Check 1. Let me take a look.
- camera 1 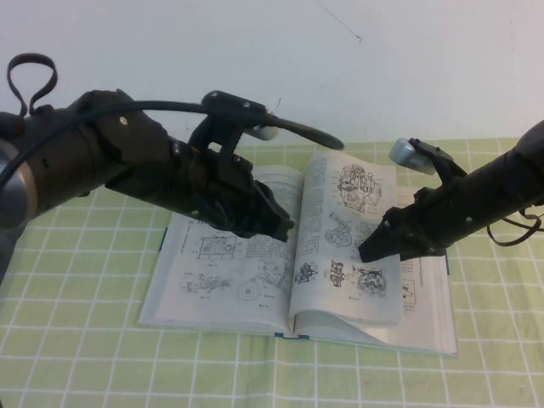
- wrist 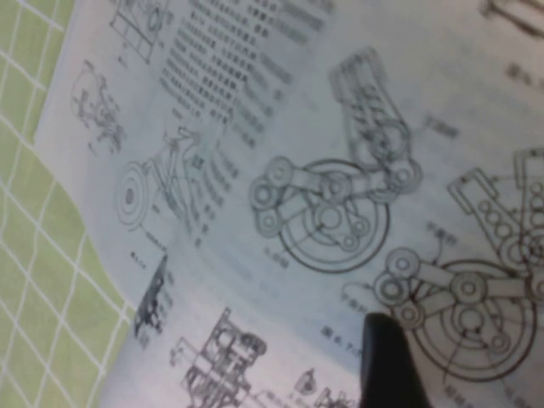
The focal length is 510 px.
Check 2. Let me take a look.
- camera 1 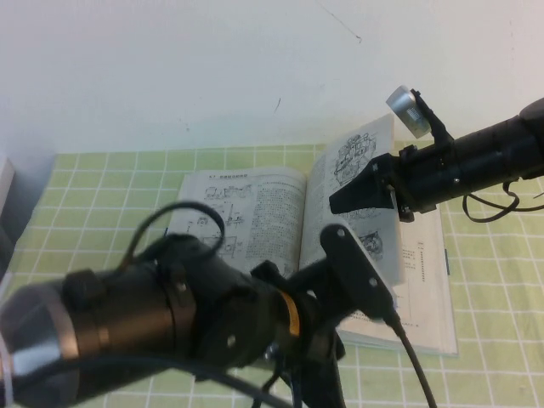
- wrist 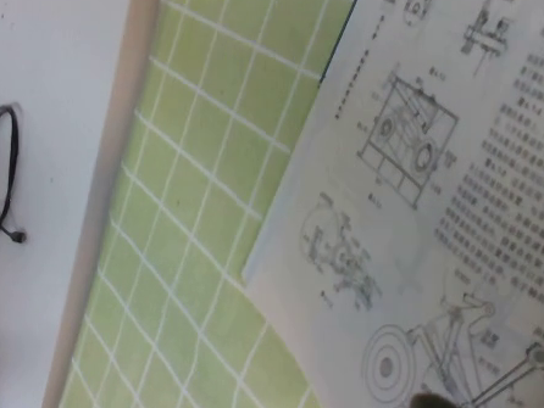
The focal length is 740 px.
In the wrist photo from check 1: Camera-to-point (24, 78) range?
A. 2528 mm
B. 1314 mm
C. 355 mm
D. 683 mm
C.
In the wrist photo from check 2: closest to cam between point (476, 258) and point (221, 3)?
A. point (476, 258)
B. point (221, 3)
A.
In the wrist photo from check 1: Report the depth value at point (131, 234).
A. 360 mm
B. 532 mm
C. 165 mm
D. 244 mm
D.
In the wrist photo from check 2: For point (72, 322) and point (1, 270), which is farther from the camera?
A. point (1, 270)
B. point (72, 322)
A.
